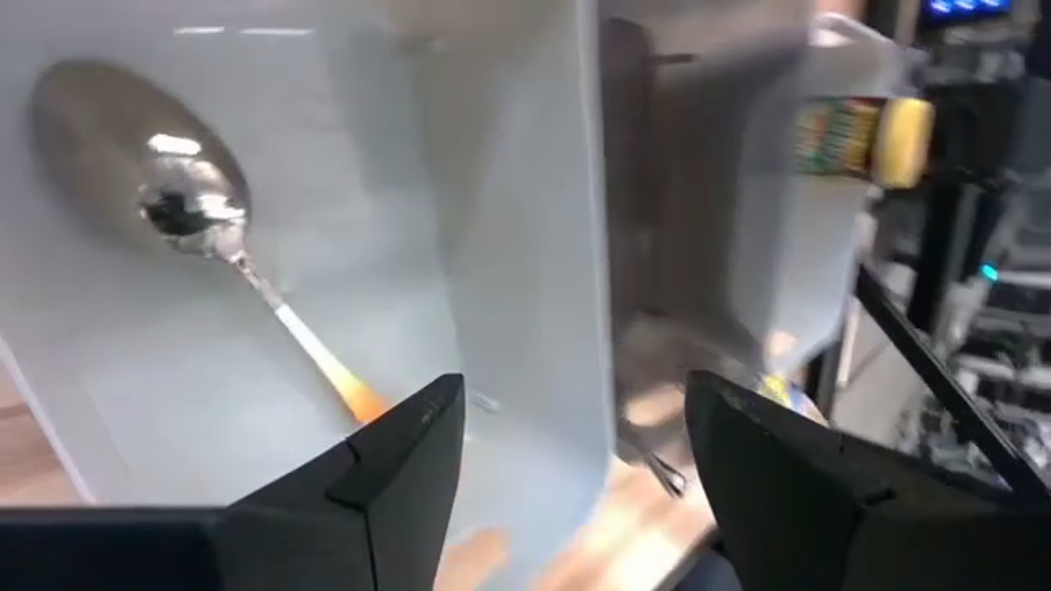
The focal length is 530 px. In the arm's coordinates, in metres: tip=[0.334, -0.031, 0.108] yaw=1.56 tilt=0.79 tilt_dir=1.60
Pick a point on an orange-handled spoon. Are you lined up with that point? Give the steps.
Orange-handled spoon: pixel (247, 271)
Spot straight below the gripper: (333, 285)
Offset right in the picture ~ -0.027 m
Offset up in the picture ~ 0.012 m
Picture right, in the arm's axes = (cos(yaw), sin(yaw)) = (cos(1.56), sin(1.56)) = (0.011, 1.000)
Picture up, in the arm's axes = (-sin(yaw), cos(yaw)) = (-1.000, 0.011)
Move = offset right * picture right + offset up * picture up = -0.027 * (0.011, 1.000) + 0.012 * (-1.000, 0.011) = (-0.012, -0.027) m
Goal = tip + move = (0.334, -0.031) + (-0.012, -0.027) = (0.322, -0.058) m
Length of the move = sqrt((-0.012)**2 + (-0.027)**2) = 0.030 m
Lined up (within 0.02 m)? 0.030 >= 0.02, so no
